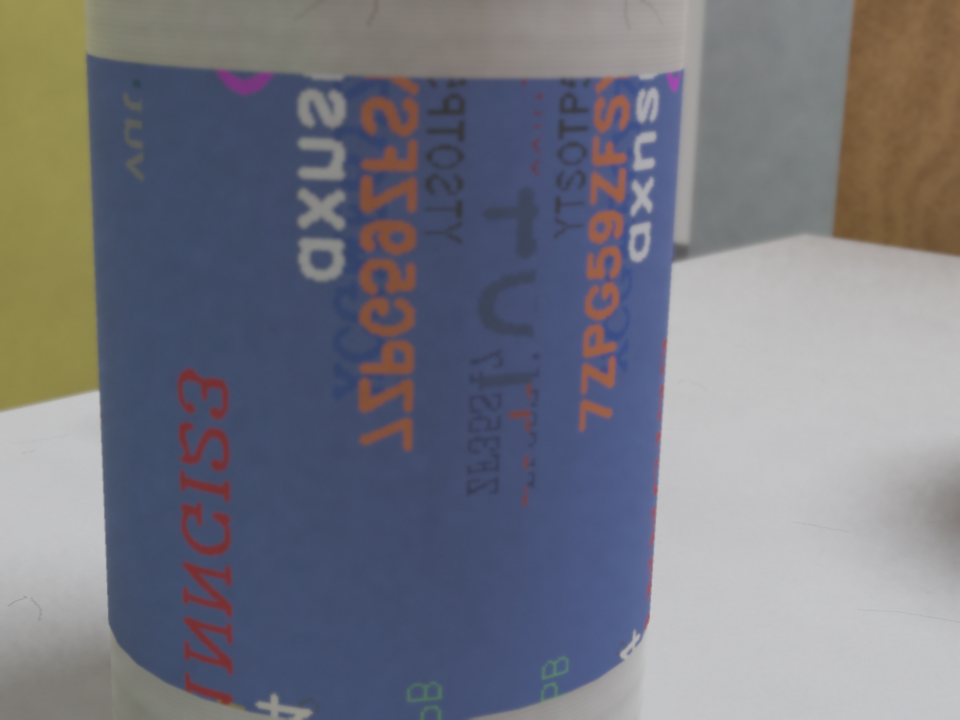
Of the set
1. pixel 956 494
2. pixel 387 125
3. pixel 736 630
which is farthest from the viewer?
pixel 956 494

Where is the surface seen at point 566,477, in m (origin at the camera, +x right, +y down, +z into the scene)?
(0.008, 0.011, 0.138)

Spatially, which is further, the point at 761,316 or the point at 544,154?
the point at 761,316

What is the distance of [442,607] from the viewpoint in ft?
0.45

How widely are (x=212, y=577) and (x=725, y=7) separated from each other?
2.87 meters

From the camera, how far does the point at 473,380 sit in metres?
0.13

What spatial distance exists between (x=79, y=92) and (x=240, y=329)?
53.4 cm

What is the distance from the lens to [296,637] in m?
0.14

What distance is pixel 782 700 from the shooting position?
0.579ft

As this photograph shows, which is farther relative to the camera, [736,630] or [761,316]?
[761,316]

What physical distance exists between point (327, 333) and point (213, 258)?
0.49 inches

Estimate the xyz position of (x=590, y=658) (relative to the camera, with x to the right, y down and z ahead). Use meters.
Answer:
(0.011, 0.030, 0.147)

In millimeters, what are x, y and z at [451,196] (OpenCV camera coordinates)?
(-2, -14, 126)

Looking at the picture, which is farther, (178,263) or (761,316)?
(761,316)

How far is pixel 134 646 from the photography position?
0.15m

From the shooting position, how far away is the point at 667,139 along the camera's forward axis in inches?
5.58

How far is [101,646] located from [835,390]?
18.1cm

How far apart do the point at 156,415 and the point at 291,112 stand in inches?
1.31

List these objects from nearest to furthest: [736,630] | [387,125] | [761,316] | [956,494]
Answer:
1. [387,125]
2. [736,630]
3. [956,494]
4. [761,316]

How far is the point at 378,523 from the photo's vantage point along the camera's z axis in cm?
13.3

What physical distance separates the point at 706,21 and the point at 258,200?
9.483ft

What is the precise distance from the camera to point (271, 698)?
5.45 inches

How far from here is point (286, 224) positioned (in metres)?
0.13
